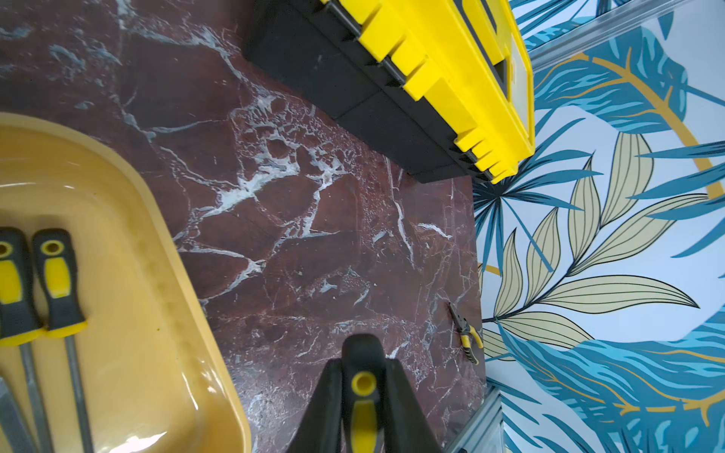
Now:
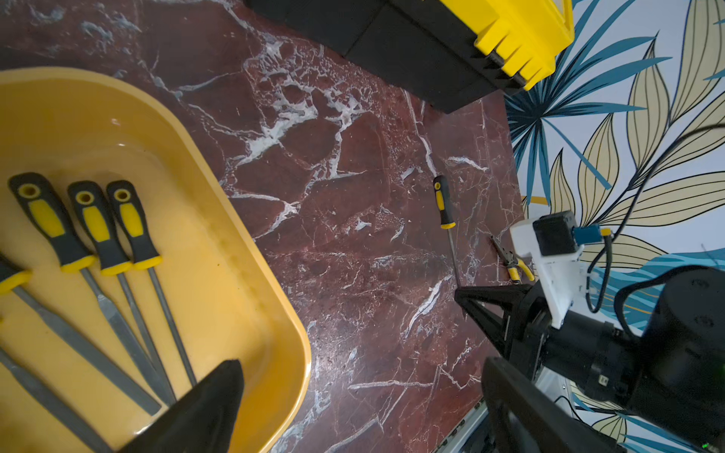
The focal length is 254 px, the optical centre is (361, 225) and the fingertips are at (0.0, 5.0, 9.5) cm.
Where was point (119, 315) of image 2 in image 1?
[10, 396]
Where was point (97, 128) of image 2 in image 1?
[38, 167]
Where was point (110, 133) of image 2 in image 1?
[56, 173]
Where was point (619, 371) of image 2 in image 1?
out of view
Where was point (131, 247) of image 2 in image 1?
[49, 310]
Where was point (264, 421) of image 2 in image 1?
out of view
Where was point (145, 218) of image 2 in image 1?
[77, 274]
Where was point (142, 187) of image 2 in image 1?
[82, 238]
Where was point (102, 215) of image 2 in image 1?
[17, 271]
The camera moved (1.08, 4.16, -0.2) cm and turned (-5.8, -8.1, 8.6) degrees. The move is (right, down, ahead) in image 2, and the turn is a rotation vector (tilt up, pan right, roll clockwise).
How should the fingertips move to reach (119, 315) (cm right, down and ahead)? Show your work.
Same point in image 1: (10, 396)
Lens distortion: small
Corrected for the turn = (10, 396) rotated by (5.8, 8.1, -8.6) degrees = (134, 377)
Disparity in y = 377 − 315 = 62 px
Pixels from centre = 377 − 225 = 152 px
Depth = (focal length × move down − pixels from centre × move ahead) / disparity = (254 × 4.16 − 152 × (-0.2)) / 62 = (1056.64 − (-30.4)) / 62 = 1087.04 / 62 = 17.5 cm
Right of the camera ≈ -16.7 cm
Down from the camera ≈ 5.9 cm
From the fingertips = (right, down, depth) − fingertips = (-16.7, 5.9, 17.5) − (0.0, 5.0, 9.5) = (-16.7, 0.9, 8.0) cm
Between the fingers? no
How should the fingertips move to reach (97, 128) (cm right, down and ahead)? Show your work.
Same point in image 1: (38, 167)
Lens distortion: small
Corrected for the turn = (38, 167) rotated by (5.8, 8.1, -8.6) degrees = (108, 191)
Disparity in y = 191 − 128 = 63 px
Pixels from centre = 191 − 225 = -34 px
Depth = (focal length × move down − pixels from centre × move ahead) / disparity = (254 × 4.16 − (-34) × (-0.2)) / 63 = (1056.64 − 6.8) / 63 = 1049.84 / 63 = 16.7 cm
Right of the camera ≈ -17.4 cm
Down from the camera ≈ -6.0 cm
From the fingertips = (right, down, depth) − fingertips = (-17.4, -6.0, 16.7) − (0.0, 5.0, 9.5) = (-17.4, -11.0, 7.2) cm
Between the fingers? no
